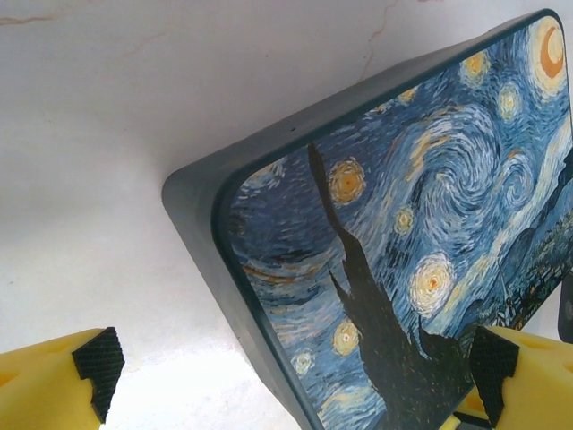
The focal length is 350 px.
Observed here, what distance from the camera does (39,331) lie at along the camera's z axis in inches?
5.08

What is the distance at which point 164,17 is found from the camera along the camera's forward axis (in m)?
0.14

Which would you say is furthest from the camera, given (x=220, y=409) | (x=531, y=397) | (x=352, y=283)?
(x=220, y=409)

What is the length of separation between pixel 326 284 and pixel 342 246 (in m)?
0.01

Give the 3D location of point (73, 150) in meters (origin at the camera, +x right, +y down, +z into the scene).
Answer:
(-0.078, -0.024, 0.128)

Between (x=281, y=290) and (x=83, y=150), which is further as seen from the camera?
(x=83, y=150)

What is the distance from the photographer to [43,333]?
13.0 centimetres

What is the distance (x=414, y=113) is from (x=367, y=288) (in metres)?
0.06

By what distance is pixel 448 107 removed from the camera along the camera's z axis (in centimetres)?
11.6

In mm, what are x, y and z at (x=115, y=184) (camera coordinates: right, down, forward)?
(-67, -11, 136)

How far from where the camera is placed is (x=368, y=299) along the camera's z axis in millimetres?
108

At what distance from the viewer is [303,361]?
0.322ft

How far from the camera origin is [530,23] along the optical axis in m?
0.13

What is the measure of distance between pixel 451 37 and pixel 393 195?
6.80 inches

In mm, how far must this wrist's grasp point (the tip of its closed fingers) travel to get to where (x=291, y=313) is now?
8

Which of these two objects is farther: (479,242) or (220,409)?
(220,409)

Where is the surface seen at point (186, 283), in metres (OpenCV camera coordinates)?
(-0.044, 0.030, 0.155)

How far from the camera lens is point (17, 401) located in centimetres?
6.2

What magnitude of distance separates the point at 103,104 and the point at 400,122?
0.11 m

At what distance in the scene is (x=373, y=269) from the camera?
0.353 ft

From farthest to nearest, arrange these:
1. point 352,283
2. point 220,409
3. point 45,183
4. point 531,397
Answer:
point 220,409
point 45,183
point 352,283
point 531,397

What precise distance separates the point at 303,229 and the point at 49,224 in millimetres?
97

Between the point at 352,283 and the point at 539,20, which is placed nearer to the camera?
the point at 352,283

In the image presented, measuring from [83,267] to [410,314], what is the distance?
0.12m

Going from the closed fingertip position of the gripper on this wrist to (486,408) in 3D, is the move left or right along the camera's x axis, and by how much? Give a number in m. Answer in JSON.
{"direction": "right", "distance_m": 0.048}

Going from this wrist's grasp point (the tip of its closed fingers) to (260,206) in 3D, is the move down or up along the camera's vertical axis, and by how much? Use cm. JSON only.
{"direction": "up", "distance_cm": 3.7}

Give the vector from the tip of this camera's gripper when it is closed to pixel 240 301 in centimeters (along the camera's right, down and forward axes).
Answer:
(-1.4, -1.2, 0.1)
